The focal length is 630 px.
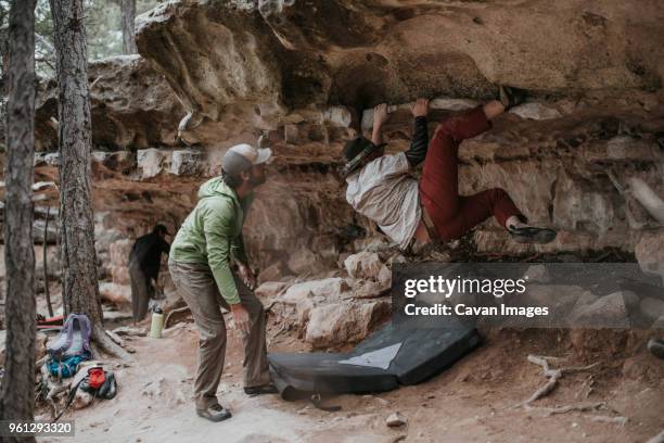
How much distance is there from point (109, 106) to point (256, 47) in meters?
3.54

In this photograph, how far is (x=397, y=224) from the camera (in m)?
5.38

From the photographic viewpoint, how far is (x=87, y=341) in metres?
6.55

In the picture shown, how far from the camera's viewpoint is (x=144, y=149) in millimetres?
8531

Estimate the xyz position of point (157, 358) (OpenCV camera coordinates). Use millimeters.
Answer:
(-1846, 1455, 6648)

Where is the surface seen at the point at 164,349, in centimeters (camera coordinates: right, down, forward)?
(-187, 142, 700)

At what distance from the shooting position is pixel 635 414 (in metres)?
3.77

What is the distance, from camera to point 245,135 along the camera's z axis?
7.10 m

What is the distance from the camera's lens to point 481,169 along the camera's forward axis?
270 inches

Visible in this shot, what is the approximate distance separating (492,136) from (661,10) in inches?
82.2

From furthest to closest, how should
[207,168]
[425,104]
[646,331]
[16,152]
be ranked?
[207,168]
[425,104]
[646,331]
[16,152]

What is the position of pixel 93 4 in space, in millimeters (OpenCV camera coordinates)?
(-5908, -5370, 15555)

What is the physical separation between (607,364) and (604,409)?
589mm

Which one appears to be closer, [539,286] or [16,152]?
[16,152]

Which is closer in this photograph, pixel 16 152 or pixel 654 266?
pixel 16 152

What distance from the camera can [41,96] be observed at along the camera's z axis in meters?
8.62

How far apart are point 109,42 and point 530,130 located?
21.3m

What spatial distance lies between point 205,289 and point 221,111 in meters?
2.43

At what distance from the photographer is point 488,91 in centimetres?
543

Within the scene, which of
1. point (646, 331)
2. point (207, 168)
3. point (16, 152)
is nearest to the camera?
point (16, 152)

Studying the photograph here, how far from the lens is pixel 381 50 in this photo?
17.4 ft

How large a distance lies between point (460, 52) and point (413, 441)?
3.05m

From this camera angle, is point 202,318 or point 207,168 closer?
point 202,318
